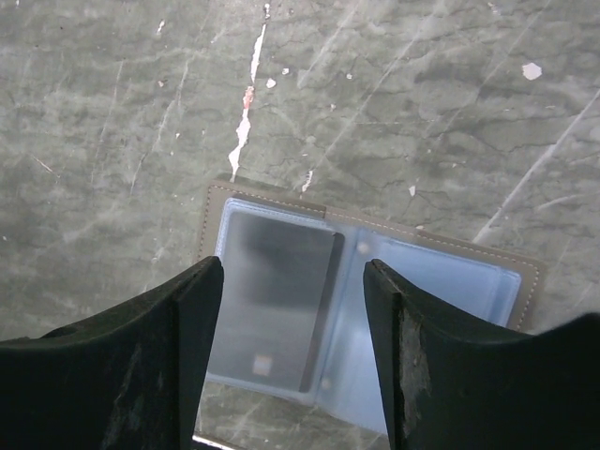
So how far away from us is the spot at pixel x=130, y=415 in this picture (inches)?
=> 2.9 inches
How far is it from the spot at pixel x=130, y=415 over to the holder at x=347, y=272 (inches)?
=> 4.5 inches
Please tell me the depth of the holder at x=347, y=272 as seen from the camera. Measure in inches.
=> 6.8 inches
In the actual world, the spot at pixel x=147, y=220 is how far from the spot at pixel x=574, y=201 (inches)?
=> 7.9 inches
